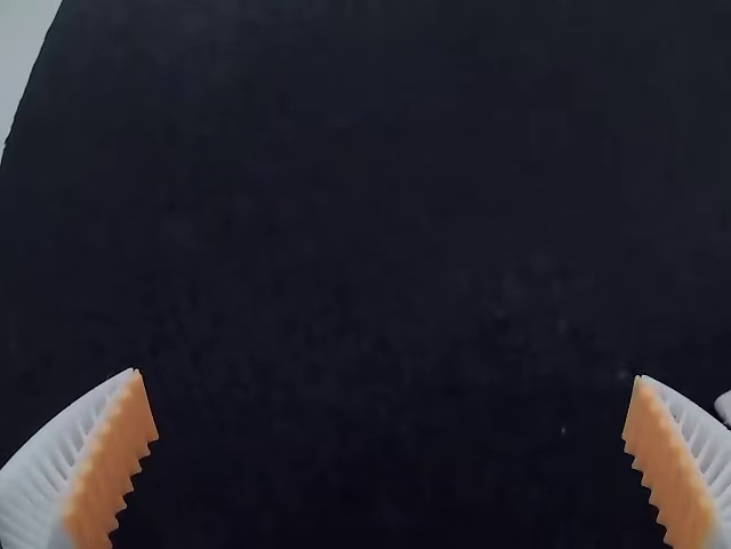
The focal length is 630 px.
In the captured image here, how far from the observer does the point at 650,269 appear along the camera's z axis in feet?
0.858

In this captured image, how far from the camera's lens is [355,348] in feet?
0.782

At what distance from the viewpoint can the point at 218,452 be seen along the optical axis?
8.35 inches

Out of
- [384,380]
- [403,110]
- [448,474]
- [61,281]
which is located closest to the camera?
[448,474]

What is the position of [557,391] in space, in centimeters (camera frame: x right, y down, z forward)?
(6.2, 4.0, 22.8)

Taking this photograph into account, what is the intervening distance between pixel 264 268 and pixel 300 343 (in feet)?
0.131

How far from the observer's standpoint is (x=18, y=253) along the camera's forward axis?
26.2 cm

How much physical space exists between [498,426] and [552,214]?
0.107m

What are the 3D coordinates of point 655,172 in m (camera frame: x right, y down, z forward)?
(0.136, -0.059, 0.298)

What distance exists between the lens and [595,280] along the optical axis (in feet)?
0.845

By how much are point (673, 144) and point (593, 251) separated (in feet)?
0.336

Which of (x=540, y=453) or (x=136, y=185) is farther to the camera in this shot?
(x=136, y=185)

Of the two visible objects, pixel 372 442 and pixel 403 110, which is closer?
pixel 372 442

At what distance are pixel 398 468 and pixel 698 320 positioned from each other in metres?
0.144

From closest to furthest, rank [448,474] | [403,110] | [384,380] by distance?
[448,474], [384,380], [403,110]

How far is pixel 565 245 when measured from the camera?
268 mm

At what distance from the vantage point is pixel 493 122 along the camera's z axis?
31.4cm

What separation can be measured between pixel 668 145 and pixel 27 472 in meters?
0.330

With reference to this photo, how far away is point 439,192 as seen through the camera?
0.284 metres

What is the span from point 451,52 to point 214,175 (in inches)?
6.31

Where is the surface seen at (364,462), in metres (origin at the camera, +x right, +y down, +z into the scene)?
(-0.010, 0.061, 0.212)

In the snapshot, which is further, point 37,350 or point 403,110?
point 403,110

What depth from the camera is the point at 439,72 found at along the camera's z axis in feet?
1.110
